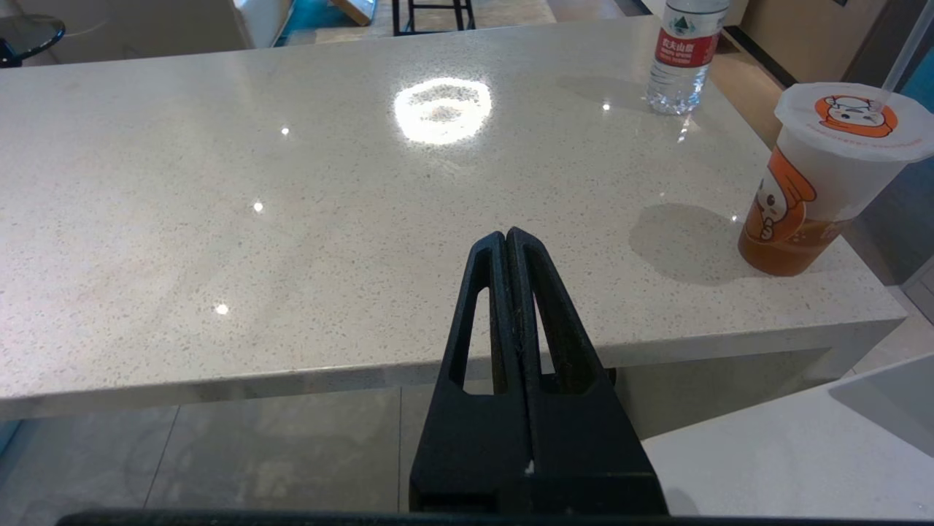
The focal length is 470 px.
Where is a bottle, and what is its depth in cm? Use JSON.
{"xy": [679, 97], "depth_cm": 53.3}
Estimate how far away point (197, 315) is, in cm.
39.5
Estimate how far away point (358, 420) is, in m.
1.19
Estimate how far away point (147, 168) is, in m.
0.54
